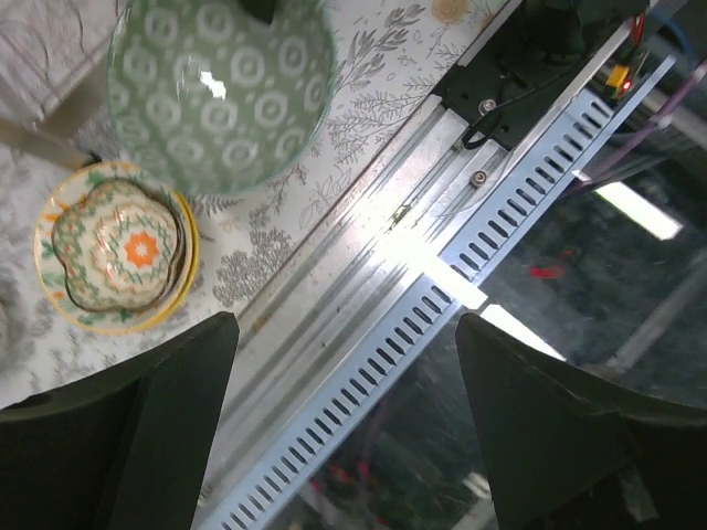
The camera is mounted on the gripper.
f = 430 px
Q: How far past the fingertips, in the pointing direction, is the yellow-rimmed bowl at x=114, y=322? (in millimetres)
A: approximately 88 mm
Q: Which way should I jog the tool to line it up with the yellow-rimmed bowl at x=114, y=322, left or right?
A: left
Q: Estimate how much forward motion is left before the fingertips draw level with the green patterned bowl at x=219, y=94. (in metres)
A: approximately 0.162 m
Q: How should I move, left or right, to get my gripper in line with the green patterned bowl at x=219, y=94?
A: left
